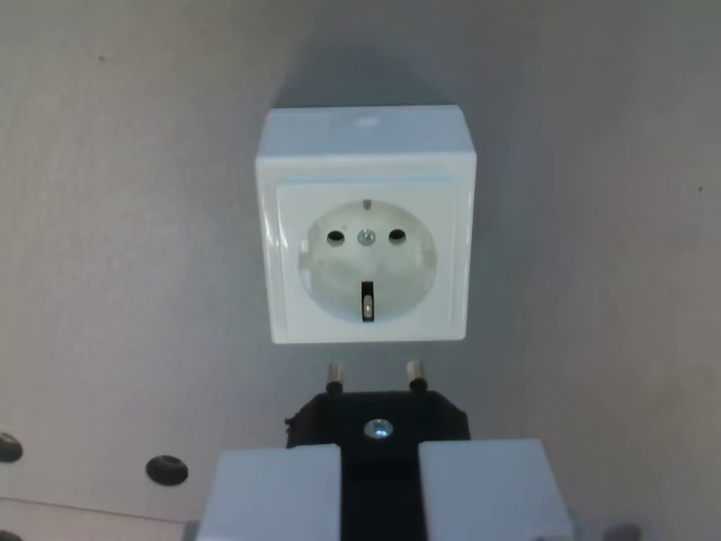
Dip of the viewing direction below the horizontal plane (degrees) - 62°
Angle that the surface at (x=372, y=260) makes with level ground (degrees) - 11°
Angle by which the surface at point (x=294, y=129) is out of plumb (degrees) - 2°
